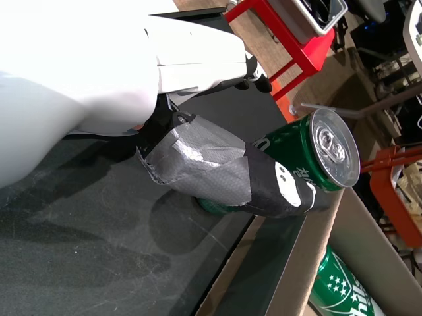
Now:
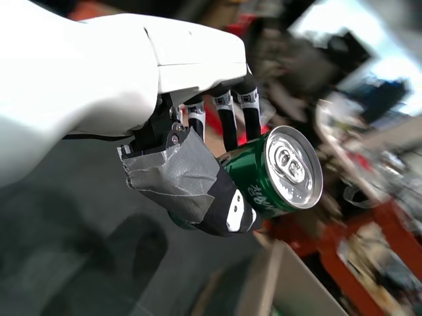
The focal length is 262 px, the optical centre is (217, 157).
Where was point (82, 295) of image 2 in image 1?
[152, 217]
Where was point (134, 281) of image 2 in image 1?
[195, 206]
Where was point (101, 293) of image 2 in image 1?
[167, 216]
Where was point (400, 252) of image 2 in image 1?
out of view
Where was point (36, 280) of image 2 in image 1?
[114, 202]
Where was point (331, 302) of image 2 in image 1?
[386, 247]
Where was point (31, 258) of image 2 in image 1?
[108, 184]
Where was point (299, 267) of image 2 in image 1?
[360, 212]
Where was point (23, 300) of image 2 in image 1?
[106, 219]
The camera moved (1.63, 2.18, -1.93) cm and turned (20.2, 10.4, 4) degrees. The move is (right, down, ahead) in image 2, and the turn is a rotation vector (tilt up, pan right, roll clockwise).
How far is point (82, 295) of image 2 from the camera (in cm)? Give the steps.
In image 1: (152, 217)
Lens distortion: small
With the camera's turn undone = (152, 217) rotated by (-20.2, -10.4, -4) degrees = (91, 345)
Disparity in y = 345 - 295 = 50 px
Pixels from centre = 345 - 157 = 188 px
Depth = (focal length * move down - pixels from centre * move ahead) / disparity = (262 * 2.18 - 188 * (-1.93)) / 50 = (571.16 - (-362.84)) / 50 = 934 / 50 = 18.7 cm
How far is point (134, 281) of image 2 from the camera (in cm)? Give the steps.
In image 1: (195, 206)
Lens distortion: small
With the camera's turn undone = (195, 206) rotated by (-20.2, -10.4, -4) degrees = (146, 321)
Disparity in y = 321 - 281 = 40 px
Pixels from centre = 321 - 157 = 164 px
Depth = (focal length * move down - pixels from centre * move ahead) / disparity = (262 * 2.18 - 164 * (-1.93)) / 40 = (571.16 - (-316.52)) / 40 = 887.68 / 40 = 22.2 cm
